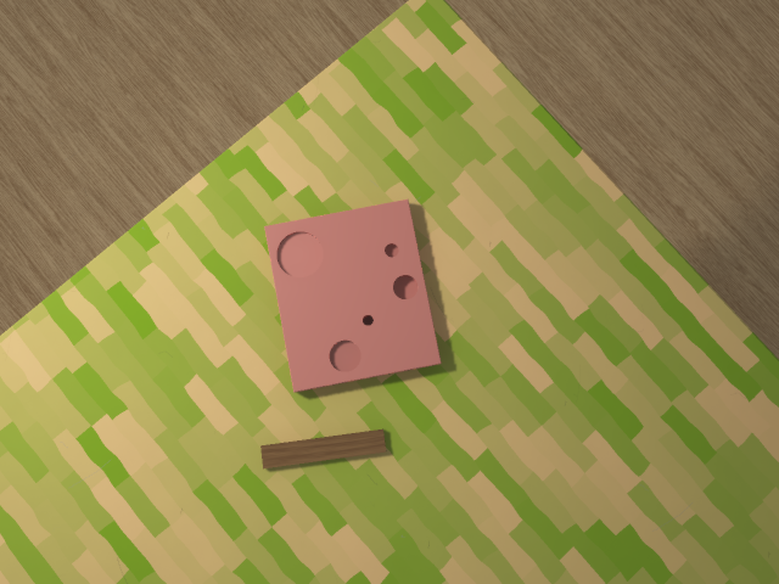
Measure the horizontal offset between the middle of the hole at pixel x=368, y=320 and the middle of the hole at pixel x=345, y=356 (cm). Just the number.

3.4

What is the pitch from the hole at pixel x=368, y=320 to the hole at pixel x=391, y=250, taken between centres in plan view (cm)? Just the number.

6.0

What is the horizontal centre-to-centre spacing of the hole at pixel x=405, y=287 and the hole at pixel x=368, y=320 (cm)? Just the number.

4.0

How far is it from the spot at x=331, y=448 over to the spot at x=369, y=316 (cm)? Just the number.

10.9

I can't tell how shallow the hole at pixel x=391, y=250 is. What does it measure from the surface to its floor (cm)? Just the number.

0.7

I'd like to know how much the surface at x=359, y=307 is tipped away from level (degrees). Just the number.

0

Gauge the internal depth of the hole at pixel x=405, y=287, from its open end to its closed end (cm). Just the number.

1.0

